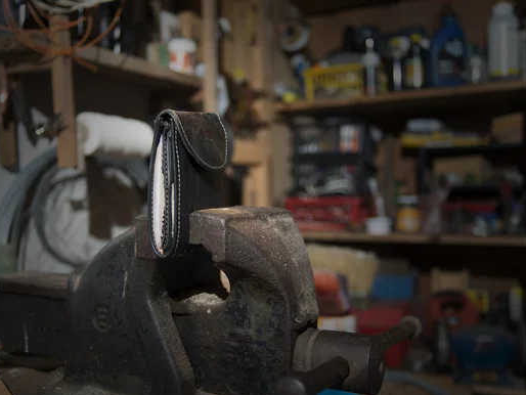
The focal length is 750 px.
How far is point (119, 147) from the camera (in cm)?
168.5
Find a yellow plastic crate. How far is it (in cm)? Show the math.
Location: (337, 80)
Opposite edges: (304, 81), (386, 79)
Apparent span = √((386 − 304)² + (81 − 79)²) = 82 px
True span ≈ 26.0 cm
Depth = focal length × true span ÷ apparent span = 750 × 26.0 ÷ 82 = 237.8 cm
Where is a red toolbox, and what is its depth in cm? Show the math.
Location: (330, 211)
Opposite edges: (285, 206), (370, 212)
Apparent span = √((370 − 285)² + (212 − 206)²) = 85 px
True span ≈ 27.5 cm
Depth = focal length × true span ÷ apparent span = 750 × 27.5 ÷ 85 = 242.6 cm
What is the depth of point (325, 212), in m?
2.40
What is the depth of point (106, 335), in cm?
132.0
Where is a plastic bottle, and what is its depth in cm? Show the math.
Location: (370, 69)
Opposite edges: (370, 38), (370, 94)
Apparent span = 94 − 38 = 56 px
True span ≈ 17.3 cm
Depth = focal length × true span ÷ apparent span = 750 × 17.3 ÷ 56 = 231.7 cm
